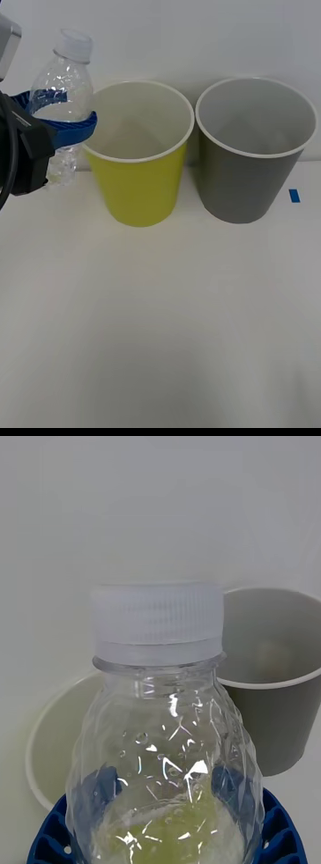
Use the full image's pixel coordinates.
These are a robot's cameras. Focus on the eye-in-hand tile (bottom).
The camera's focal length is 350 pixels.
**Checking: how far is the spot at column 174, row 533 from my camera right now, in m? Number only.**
0.438

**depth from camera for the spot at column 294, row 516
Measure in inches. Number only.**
22.5

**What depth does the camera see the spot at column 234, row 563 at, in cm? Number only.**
52.5

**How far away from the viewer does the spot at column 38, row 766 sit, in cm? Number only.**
35.5

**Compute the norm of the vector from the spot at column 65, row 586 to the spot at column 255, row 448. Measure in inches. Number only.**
12.3

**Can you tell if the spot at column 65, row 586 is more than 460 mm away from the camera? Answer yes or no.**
no

